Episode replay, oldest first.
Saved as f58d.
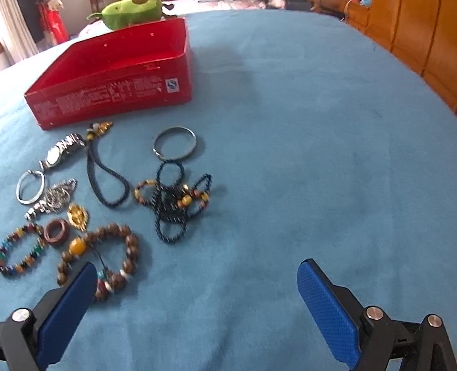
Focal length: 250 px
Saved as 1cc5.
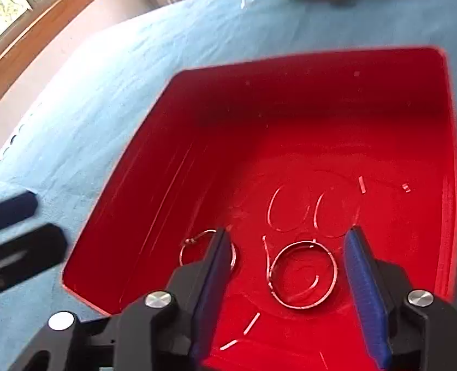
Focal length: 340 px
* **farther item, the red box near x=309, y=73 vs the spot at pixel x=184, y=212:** the spot at pixel x=184, y=212
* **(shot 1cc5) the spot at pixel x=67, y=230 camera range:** 38 centimeters
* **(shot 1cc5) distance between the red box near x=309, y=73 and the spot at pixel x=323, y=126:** 5 centimeters
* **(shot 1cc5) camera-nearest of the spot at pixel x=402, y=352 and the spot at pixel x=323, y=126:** the spot at pixel x=402, y=352
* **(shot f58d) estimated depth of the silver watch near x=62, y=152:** 25 centimeters
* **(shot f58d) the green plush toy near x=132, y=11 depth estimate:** 54 centimeters
